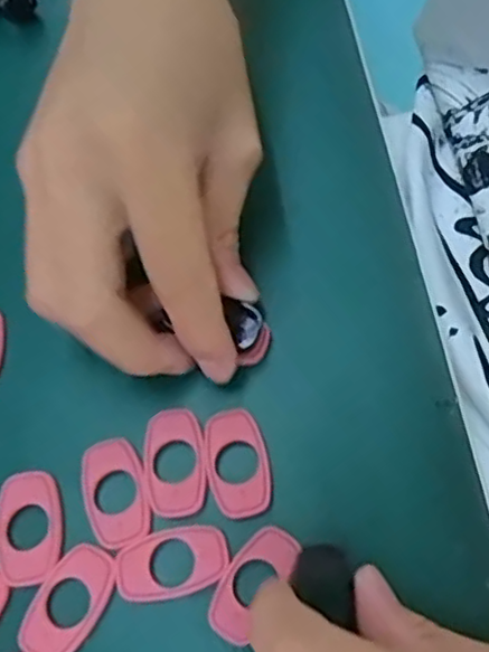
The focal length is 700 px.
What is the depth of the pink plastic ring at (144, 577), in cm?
20.1
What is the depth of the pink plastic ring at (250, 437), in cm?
21.3
